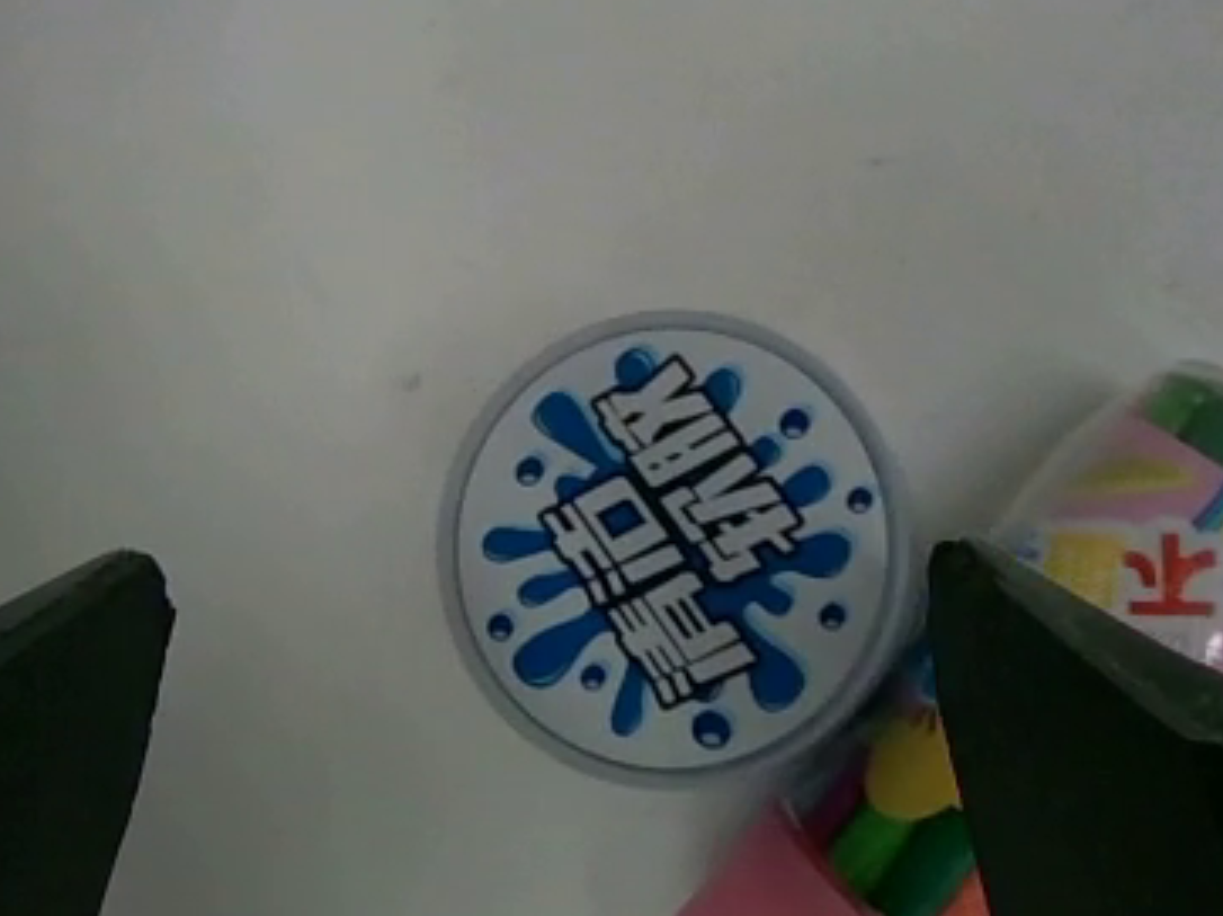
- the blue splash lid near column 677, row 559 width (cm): 6.1
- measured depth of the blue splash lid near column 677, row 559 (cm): 17.4
